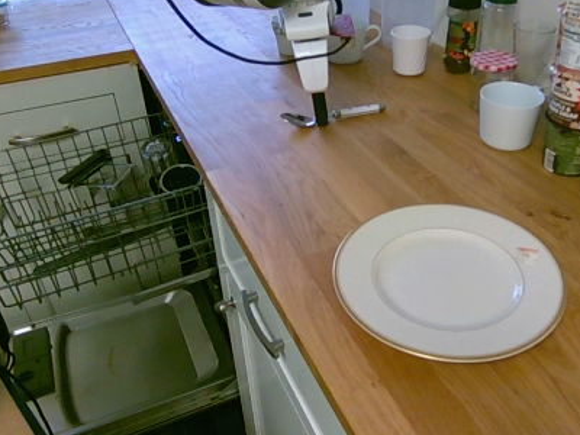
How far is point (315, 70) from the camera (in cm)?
81.7
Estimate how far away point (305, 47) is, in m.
0.81
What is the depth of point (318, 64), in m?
0.81
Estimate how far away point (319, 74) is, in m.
0.82
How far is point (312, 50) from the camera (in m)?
0.81
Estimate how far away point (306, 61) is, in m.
0.81
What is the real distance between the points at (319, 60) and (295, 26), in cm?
5.8
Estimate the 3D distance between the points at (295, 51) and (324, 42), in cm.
4.4
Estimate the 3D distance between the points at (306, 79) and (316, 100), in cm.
9.2
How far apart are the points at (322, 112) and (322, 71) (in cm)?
12.0
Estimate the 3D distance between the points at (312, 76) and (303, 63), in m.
0.02
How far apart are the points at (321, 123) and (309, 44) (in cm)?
17.1
